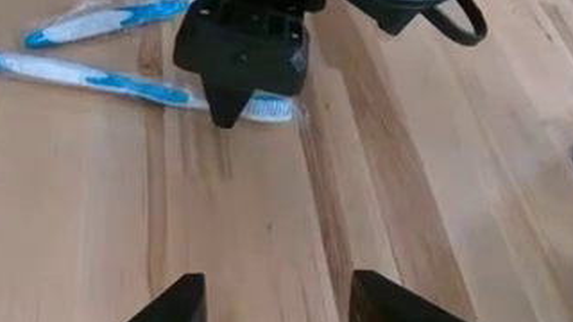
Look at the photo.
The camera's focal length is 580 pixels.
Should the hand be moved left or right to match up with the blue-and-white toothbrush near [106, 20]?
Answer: It's left for the blue-and-white toothbrush near [106, 20].
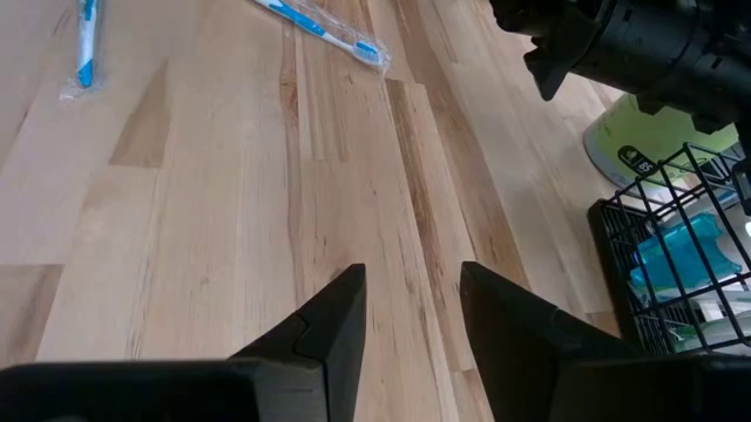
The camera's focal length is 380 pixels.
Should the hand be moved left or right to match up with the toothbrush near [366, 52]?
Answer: It's left for the toothbrush near [366, 52].
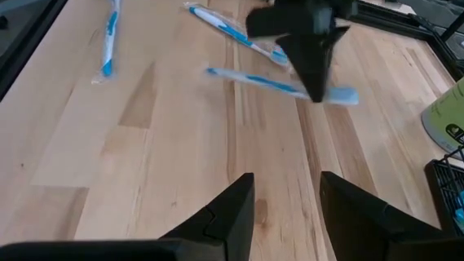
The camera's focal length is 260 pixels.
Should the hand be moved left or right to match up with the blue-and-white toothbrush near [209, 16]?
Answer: It's left for the blue-and-white toothbrush near [209, 16].
